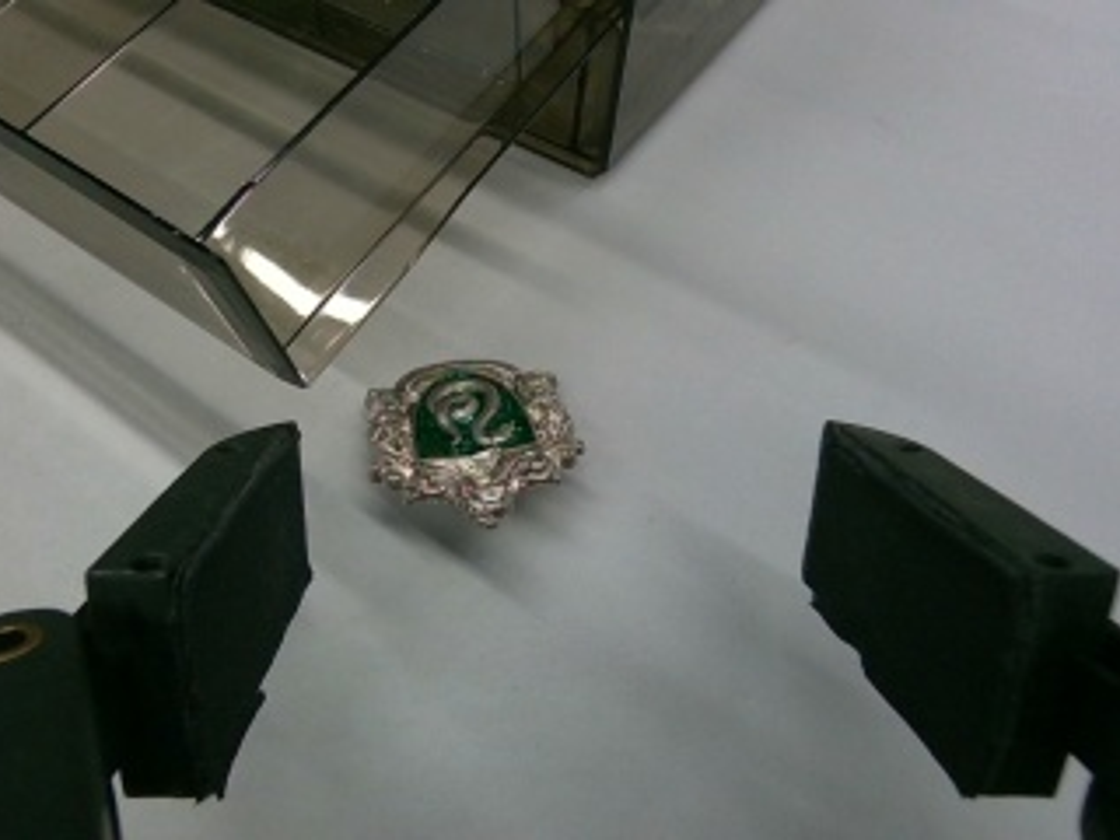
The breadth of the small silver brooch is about 0.031 m.
